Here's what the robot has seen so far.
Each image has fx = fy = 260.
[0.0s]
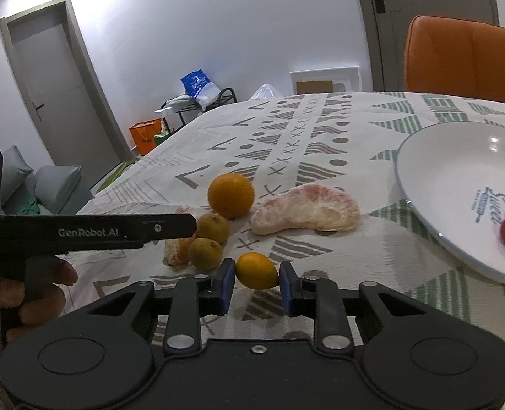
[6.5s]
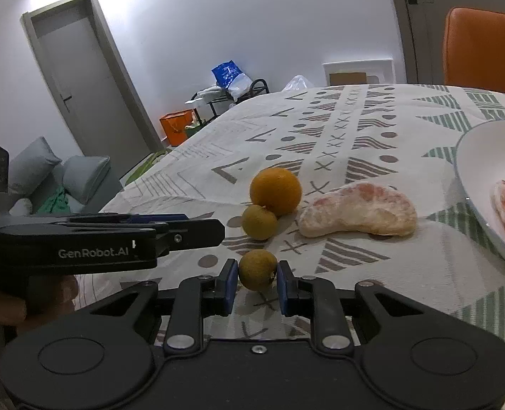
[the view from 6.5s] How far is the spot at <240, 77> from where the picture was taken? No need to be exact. 1777mm
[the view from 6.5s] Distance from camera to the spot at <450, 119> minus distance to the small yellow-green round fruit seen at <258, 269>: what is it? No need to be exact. 116mm
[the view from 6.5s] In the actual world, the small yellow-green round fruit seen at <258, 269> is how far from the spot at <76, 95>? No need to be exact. 2636mm
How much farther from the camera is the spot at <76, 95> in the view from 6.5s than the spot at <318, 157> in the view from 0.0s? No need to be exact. 1631mm
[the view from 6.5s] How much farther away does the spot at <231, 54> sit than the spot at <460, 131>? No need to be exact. 1560mm
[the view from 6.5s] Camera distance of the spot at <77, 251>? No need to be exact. 92mm
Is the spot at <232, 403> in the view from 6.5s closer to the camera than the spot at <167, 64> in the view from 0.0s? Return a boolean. true
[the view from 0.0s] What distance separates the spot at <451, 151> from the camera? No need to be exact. 201mm
